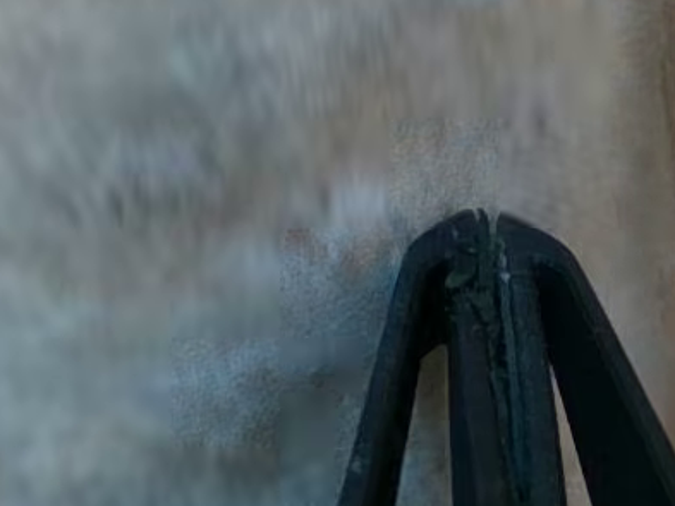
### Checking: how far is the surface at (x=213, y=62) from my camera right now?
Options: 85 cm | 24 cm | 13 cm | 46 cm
13 cm

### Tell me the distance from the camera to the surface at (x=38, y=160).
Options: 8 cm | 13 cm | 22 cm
13 cm

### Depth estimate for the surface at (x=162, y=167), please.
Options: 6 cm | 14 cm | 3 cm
14 cm

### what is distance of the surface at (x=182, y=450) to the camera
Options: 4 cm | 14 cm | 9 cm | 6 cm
14 cm

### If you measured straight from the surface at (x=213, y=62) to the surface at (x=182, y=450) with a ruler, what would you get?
5 cm.

